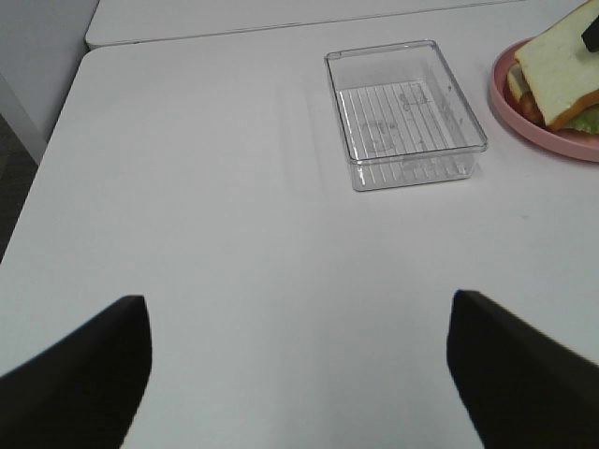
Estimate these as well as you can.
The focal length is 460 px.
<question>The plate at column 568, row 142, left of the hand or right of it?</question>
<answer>Pretty sure it's right.</answer>
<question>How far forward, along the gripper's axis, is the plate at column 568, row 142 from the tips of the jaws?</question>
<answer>0.351 meters more.</answer>
